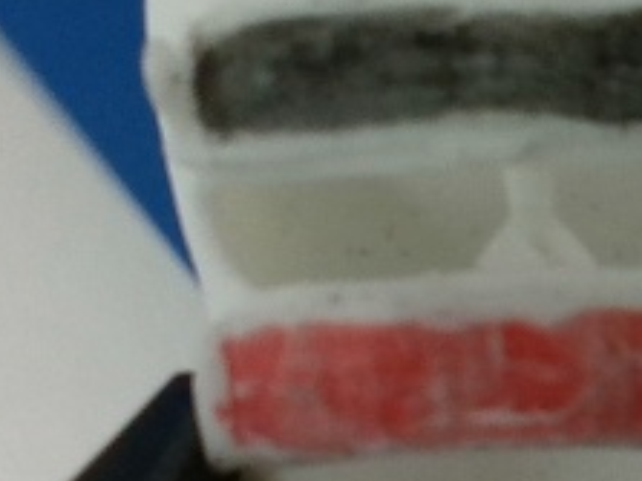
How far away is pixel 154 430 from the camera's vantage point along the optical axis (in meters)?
0.104

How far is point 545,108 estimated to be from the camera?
93 millimetres

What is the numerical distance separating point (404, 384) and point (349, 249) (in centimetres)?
1.1

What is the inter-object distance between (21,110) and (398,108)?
91 mm

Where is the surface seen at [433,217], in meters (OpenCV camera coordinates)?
(0.008, -0.002, 0.098)

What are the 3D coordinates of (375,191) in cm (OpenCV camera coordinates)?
(0.4, -0.4, 9.8)

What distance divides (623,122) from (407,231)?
0.018 meters

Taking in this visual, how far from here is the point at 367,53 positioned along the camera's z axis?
0.308ft

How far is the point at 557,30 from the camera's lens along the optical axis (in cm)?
9.2

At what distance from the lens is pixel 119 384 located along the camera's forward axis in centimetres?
18.3

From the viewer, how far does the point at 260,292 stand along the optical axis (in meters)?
0.099

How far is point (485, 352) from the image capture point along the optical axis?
9.4 cm

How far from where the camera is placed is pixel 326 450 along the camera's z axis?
9.7 cm

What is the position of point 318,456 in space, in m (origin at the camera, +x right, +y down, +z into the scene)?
(0.000, 0.016, 0.098)

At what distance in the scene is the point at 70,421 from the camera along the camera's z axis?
18.7cm
